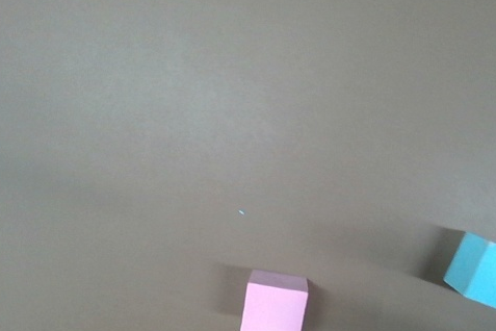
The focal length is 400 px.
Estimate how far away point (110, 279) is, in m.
0.490
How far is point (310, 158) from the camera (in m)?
0.454
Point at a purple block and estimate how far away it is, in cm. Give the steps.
Position in the image: (275, 302)
Opposite edges: (244, 302), (304, 312)
Size in the image = sqrt((304 - 244)^2 + (312 - 302)^2) = 61 px
True size: about 6.3 cm
Distance from the camera = focal length * true size / size in the image = 400 * 6.3 / 61 = 41.3 cm
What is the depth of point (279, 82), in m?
0.444
